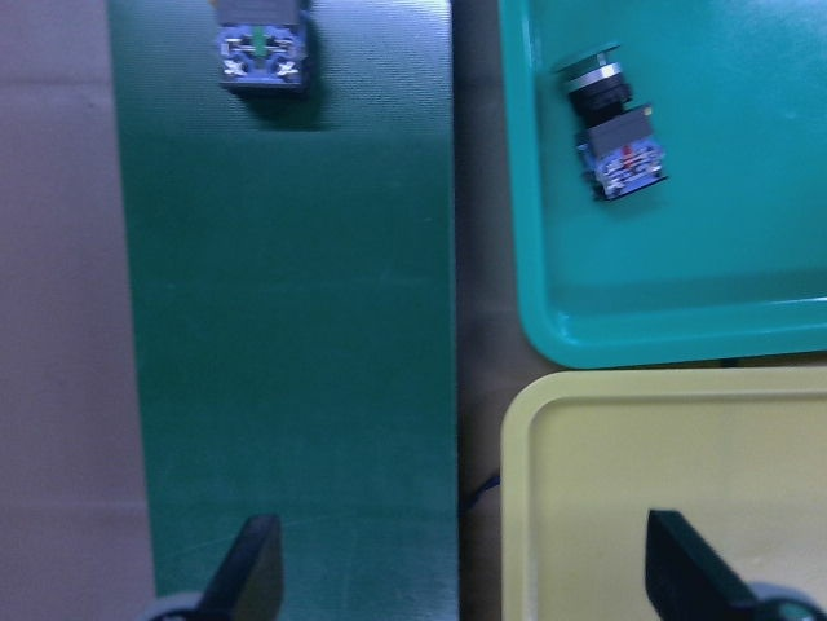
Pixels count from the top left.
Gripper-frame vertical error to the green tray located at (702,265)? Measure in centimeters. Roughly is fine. 7 centimeters up.
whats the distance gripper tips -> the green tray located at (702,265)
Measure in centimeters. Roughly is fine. Roughly 25 centimeters.
